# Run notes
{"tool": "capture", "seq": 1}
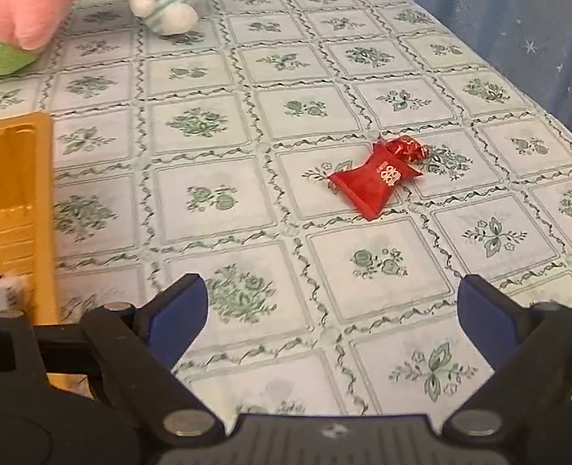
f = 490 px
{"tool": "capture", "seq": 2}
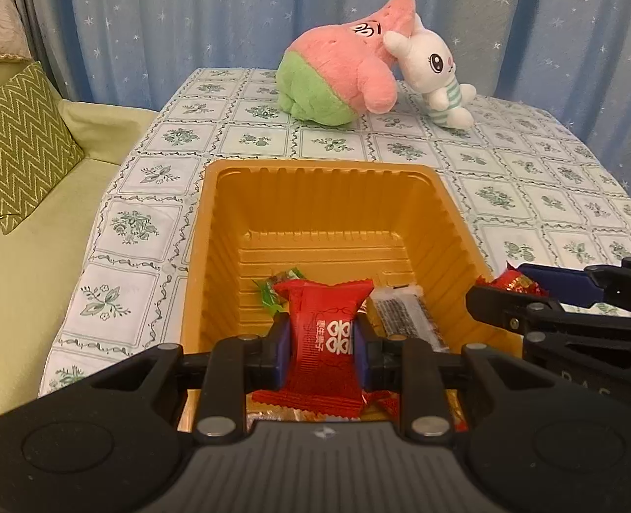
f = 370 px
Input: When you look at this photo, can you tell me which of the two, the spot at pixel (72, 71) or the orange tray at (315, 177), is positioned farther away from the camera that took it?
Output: Probably the spot at pixel (72, 71).
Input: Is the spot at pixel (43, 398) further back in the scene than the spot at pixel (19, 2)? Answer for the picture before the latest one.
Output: No.
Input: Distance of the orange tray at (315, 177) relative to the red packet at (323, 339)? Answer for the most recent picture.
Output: Looks like 20.8 cm.
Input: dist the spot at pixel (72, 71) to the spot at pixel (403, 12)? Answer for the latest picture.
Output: approx 108.5 cm
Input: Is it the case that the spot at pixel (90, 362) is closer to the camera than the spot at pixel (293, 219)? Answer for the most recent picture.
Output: Yes.
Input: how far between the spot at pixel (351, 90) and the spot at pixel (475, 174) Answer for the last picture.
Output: It comes to 19.7 cm.
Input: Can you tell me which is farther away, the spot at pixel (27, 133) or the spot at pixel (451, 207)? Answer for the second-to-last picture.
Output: It's the spot at pixel (451, 207).
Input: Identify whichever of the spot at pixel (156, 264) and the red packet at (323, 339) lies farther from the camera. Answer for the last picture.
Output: The spot at pixel (156, 264) is more distant.
